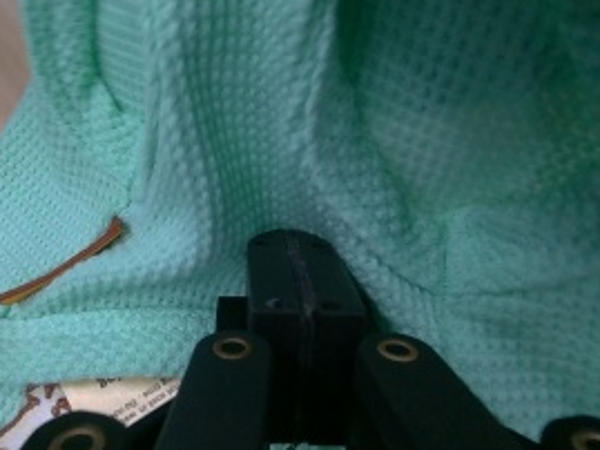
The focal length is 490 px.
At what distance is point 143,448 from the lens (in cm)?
5.7

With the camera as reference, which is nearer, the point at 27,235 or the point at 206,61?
the point at 206,61

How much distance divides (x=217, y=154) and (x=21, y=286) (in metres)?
0.067

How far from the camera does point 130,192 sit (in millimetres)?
108

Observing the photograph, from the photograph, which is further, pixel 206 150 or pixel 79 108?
pixel 79 108

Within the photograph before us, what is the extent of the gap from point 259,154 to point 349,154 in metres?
0.016

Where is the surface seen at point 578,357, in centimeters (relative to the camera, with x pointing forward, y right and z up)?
(8.4, 4.5, -2.2)

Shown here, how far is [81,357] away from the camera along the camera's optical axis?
9.2cm

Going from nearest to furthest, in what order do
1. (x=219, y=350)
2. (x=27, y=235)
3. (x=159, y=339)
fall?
1. (x=219, y=350)
2. (x=159, y=339)
3. (x=27, y=235)

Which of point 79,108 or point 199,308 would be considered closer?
point 199,308

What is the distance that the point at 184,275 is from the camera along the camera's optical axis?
0.304 ft

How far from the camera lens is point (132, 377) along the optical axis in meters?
0.088

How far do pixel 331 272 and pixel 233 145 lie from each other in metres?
0.029

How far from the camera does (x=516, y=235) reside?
0.088m

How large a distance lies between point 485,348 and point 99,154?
9.8 cm

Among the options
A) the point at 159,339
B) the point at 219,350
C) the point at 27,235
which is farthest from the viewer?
the point at 27,235

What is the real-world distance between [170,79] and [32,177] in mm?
75

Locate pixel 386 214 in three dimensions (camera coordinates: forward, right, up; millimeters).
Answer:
(92, 16, 2)

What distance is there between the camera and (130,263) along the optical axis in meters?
0.094

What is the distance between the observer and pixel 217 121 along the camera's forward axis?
0.083 m

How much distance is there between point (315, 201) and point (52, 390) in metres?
0.073

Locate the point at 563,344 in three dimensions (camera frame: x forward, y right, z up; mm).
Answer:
(85, 43, -20)

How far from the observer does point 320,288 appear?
77mm
